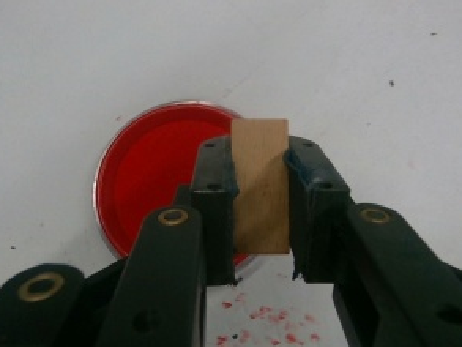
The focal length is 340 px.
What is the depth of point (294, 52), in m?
0.170
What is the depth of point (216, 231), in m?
0.083
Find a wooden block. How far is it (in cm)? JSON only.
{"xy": [259, 136], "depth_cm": 10.1}
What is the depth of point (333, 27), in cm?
17.2
